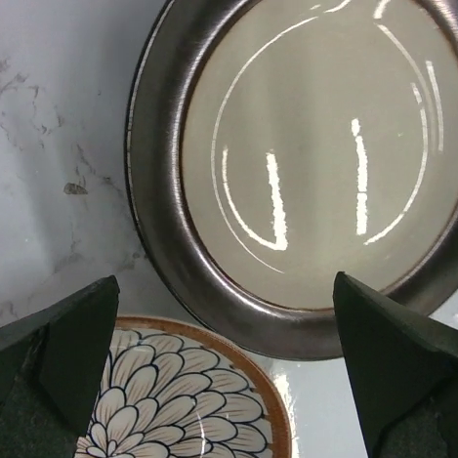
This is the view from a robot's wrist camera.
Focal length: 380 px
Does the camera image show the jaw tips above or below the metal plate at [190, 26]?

Below

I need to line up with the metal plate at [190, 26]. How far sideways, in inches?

Left 0.5 in

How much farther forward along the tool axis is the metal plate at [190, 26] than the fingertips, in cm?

8.7 cm

